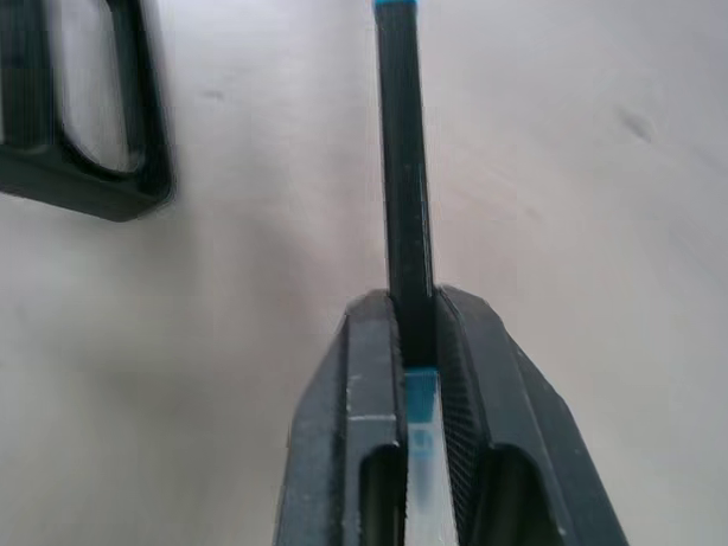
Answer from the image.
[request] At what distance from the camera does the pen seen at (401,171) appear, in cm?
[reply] Around 9.5 centimeters
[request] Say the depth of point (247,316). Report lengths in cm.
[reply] Around 12.1 centimeters
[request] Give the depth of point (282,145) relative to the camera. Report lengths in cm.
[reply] Around 13.7 centimeters
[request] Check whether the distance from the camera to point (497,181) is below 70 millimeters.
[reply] No
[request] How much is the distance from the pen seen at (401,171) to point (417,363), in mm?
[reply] Around 39 millimeters
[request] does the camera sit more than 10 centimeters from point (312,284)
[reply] Yes
